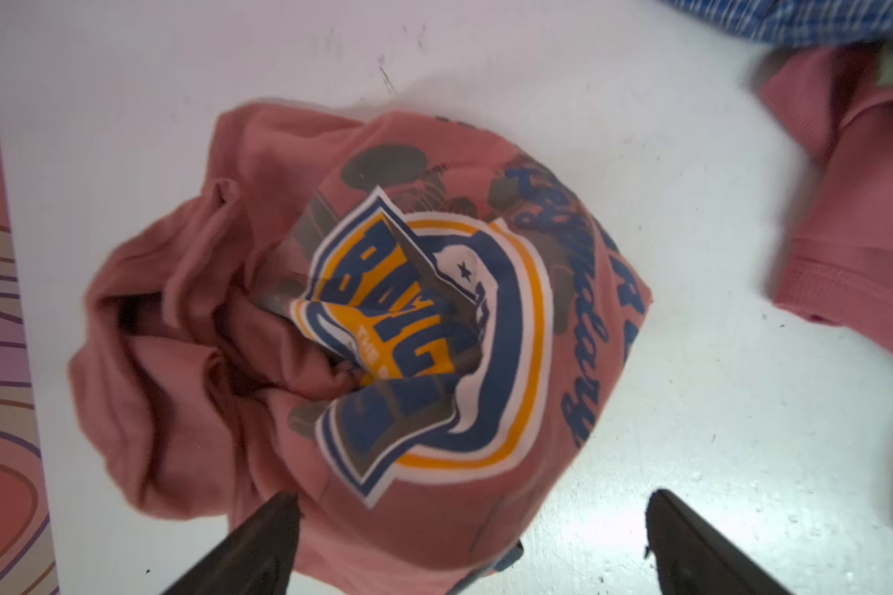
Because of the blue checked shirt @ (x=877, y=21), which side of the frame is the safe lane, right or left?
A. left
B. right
A.
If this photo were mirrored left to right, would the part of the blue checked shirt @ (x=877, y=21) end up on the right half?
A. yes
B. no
B.
